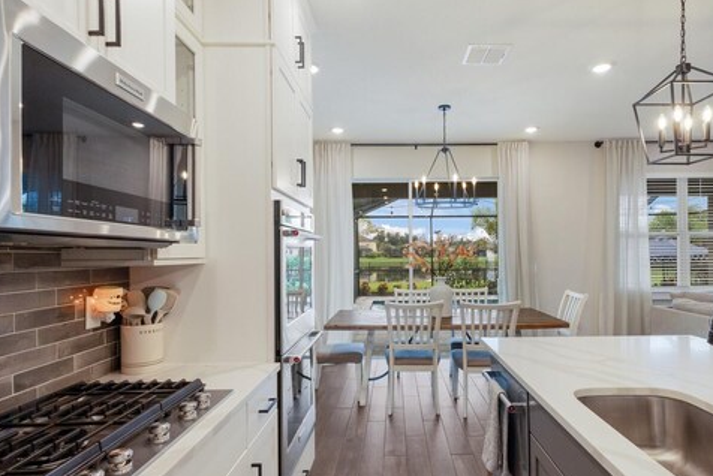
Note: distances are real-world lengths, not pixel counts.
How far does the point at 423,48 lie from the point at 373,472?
2.81 m

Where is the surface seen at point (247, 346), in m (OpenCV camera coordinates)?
(-0.43, 0.44, 1.66)

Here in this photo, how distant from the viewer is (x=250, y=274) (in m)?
1.67

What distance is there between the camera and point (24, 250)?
124cm

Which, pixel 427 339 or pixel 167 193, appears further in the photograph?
pixel 427 339

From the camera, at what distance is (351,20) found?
8.59ft

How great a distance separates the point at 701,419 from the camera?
118 centimetres

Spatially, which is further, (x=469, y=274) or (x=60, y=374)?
(x=469, y=274)

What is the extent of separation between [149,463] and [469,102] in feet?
12.8

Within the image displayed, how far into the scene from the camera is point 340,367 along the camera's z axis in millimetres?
4644

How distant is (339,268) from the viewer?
17.3 feet

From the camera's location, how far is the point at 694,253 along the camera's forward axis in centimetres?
533

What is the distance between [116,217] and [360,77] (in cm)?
282

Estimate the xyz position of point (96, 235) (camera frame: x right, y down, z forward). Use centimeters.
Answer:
(-56, 0, 93)

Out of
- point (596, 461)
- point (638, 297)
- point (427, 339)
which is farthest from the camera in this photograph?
point (638, 297)

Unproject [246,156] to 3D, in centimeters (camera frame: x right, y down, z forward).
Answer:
(-44, -32, 170)

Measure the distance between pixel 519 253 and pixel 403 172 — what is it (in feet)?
5.92

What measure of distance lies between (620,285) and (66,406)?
5692 millimetres

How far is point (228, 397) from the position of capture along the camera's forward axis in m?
1.29

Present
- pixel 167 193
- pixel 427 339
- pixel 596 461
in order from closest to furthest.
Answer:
pixel 596 461 < pixel 167 193 < pixel 427 339

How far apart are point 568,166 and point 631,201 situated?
881 mm

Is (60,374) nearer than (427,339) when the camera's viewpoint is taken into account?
Yes

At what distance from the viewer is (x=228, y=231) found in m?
1.69
